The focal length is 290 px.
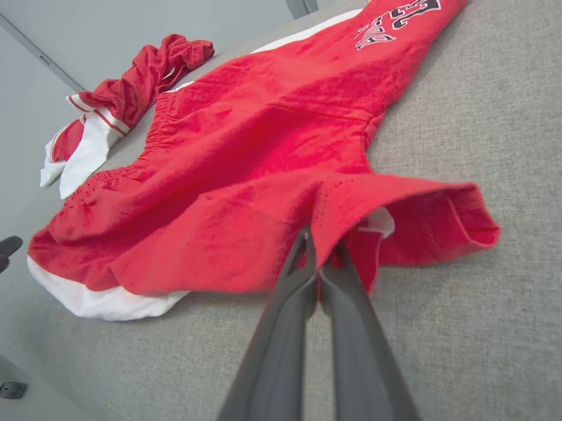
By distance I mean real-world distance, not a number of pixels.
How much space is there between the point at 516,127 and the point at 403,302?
0.093 metres

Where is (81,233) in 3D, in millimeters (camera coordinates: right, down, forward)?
(-137, 16, 211)

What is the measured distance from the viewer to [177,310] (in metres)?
0.180

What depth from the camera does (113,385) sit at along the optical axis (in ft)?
0.644

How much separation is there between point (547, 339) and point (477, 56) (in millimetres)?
150

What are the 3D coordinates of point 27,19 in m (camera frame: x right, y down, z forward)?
(-0.784, -0.591, 0.916)

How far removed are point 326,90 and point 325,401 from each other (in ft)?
0.493

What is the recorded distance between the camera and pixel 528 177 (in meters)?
0.105

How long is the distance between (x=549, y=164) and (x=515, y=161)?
0.012 meters

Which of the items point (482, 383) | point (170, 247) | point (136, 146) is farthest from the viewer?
point (136, 146)

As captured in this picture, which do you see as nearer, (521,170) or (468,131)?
(521,170)

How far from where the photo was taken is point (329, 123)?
15.9cm

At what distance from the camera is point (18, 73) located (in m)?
0.996

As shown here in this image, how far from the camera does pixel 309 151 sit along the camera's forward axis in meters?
0.160

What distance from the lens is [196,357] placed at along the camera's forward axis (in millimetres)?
160

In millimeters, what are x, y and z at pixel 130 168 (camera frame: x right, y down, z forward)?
(-124, -35, 251)

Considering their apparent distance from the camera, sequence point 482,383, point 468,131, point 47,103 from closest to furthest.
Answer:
point 482,383 < point 468,131 < point 47,103

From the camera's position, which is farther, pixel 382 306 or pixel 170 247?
pixel 170 247

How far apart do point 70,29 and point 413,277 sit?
1188mm

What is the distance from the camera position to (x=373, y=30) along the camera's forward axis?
18.7 cm

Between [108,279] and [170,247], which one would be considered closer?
[170,247]

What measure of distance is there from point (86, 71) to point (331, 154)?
120.4cm

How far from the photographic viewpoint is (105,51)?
92.3cm
